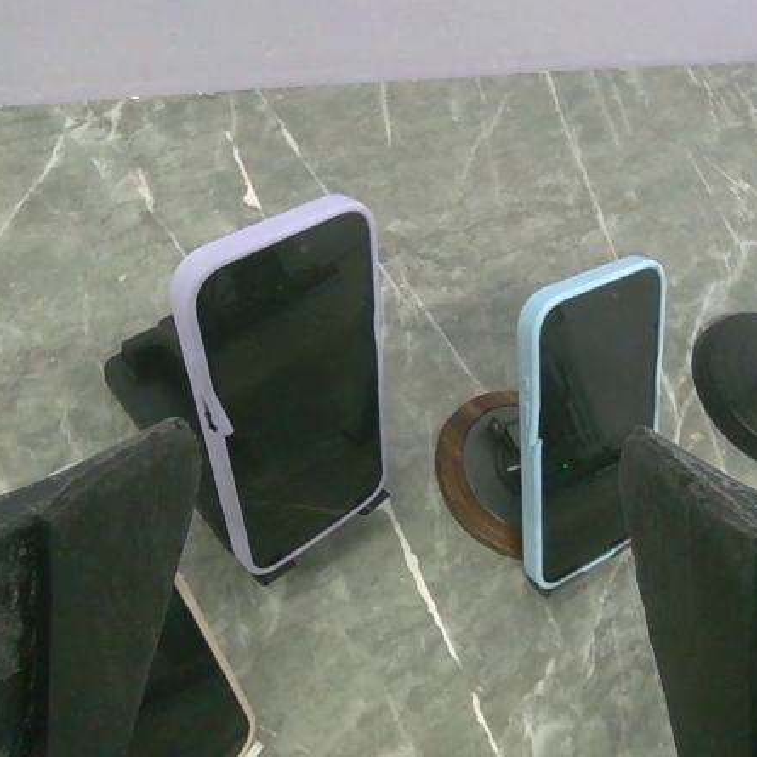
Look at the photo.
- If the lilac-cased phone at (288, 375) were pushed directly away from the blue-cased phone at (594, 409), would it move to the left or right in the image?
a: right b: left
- b
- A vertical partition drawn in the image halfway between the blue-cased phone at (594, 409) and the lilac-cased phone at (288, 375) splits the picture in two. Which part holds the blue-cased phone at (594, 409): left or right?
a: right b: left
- a
